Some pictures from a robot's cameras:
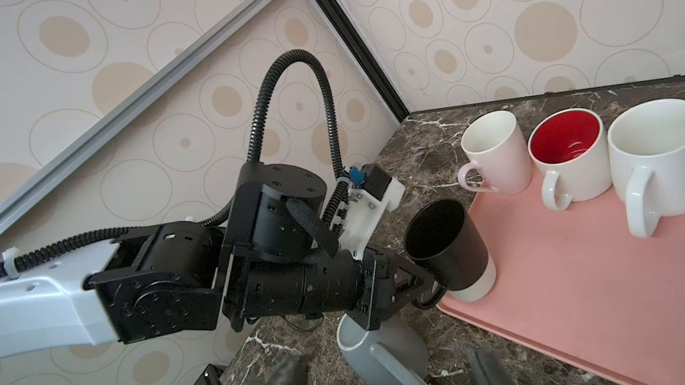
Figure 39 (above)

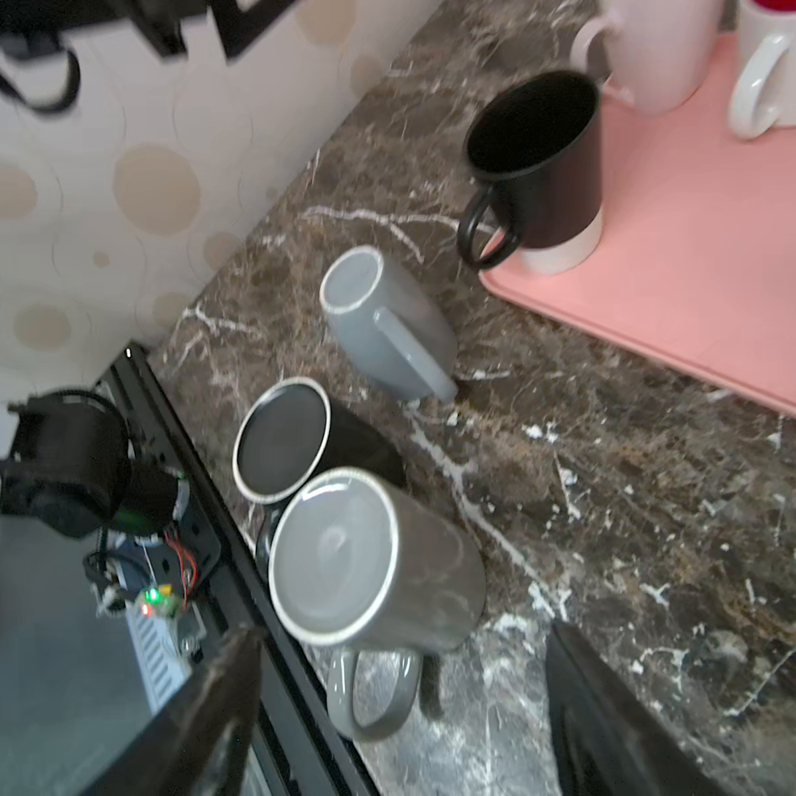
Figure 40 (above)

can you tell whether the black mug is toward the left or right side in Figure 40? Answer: right
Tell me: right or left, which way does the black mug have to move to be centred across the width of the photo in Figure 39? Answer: left
